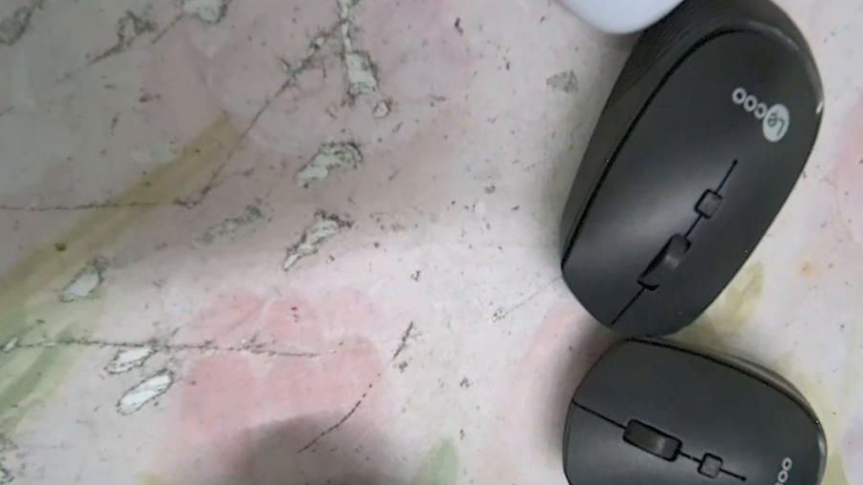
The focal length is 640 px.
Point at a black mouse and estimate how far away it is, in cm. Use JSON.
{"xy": [708, 125], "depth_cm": 16.9}
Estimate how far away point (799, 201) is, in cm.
22.0
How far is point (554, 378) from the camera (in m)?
0.205
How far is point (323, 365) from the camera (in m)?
0.181
